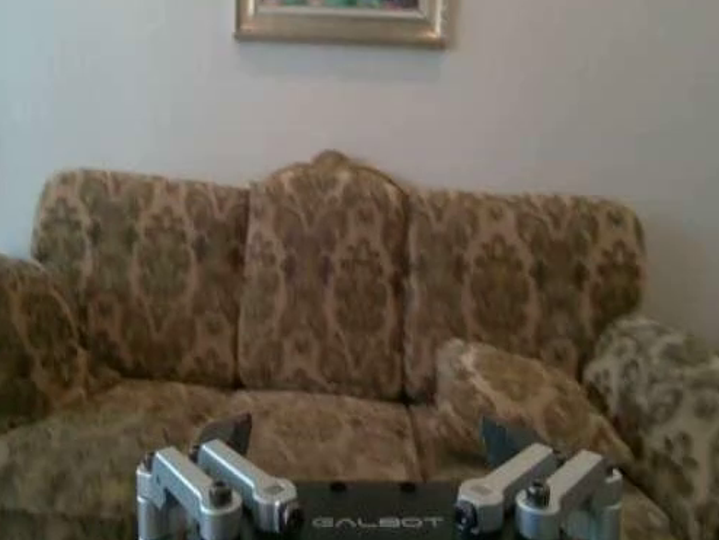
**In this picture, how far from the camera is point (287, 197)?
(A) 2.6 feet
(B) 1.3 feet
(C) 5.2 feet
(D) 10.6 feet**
C

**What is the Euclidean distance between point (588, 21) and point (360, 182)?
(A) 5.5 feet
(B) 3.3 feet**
B

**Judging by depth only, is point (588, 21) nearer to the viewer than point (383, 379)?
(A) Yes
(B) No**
B

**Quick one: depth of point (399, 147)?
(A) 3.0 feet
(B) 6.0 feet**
B

